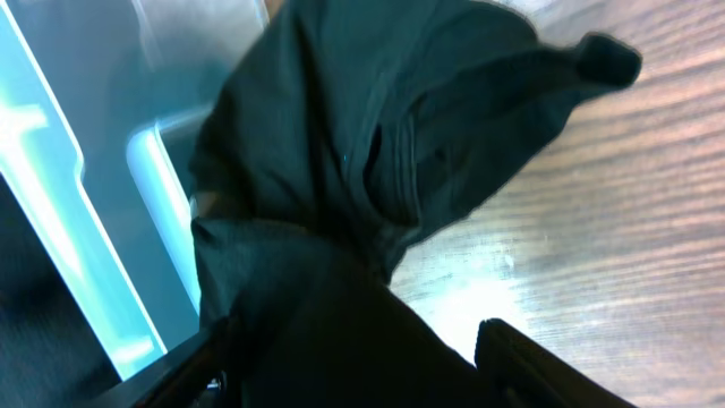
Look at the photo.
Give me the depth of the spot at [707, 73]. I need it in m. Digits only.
0.140
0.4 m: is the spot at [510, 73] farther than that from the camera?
no
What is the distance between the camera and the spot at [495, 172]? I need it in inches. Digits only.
6.8
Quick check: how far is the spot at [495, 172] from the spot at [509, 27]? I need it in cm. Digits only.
6.3
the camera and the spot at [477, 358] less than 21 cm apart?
yes
